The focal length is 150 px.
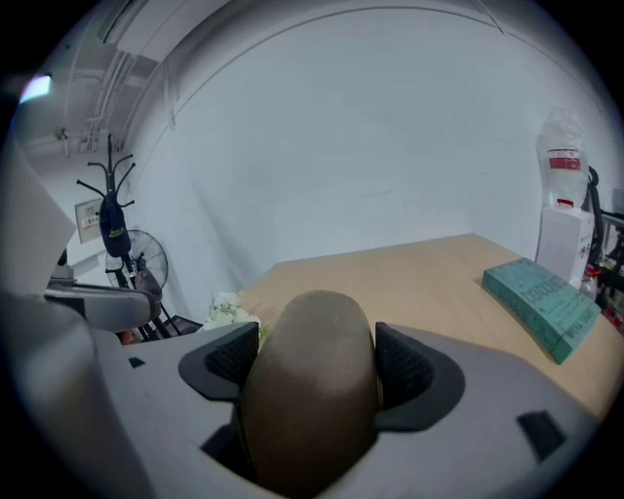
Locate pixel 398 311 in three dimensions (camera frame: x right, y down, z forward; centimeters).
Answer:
(18.4, 13.5, 28.7)

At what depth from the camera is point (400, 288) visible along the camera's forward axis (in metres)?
0.356

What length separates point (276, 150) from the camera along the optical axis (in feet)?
2.195

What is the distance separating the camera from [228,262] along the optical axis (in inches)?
40.45

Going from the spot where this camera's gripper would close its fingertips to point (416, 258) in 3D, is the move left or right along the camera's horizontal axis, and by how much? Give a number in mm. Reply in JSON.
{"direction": "right", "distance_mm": 382}

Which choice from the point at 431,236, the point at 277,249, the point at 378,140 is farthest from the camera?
the point at 277,249

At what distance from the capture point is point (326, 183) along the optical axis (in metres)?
0.663

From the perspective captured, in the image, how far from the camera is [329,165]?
2.074 ft

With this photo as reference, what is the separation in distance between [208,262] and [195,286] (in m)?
0.519

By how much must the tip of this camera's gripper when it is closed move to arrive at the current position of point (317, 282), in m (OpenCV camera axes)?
(0.017, 0.061, 0.409)

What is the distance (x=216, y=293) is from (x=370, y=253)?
1375 mm

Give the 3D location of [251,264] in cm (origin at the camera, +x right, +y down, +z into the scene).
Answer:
(-43.5, 10.0, 96.4)

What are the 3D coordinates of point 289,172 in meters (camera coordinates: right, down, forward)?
(-0.129, -0.395, 0.690)

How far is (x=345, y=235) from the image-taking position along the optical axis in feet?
2.357

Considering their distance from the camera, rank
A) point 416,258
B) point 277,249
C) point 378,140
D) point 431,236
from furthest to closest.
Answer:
point 277,249, point 431,236, point 378,140, point 416,258

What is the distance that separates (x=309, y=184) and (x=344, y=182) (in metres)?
0.170

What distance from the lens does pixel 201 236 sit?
40.65 inches

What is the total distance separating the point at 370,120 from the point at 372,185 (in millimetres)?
307

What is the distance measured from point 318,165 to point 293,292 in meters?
0.577

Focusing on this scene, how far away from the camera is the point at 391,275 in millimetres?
429

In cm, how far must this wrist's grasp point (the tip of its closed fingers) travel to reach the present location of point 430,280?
41.0

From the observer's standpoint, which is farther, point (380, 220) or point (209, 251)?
point (209, 251)

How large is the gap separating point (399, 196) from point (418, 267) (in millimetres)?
346

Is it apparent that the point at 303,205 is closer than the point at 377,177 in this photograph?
No

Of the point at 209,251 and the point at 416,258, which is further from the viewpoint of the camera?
the point at 209,251

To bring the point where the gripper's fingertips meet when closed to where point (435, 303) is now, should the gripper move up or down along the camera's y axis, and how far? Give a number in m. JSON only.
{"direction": "down", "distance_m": 0.067}

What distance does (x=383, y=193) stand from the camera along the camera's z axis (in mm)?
609
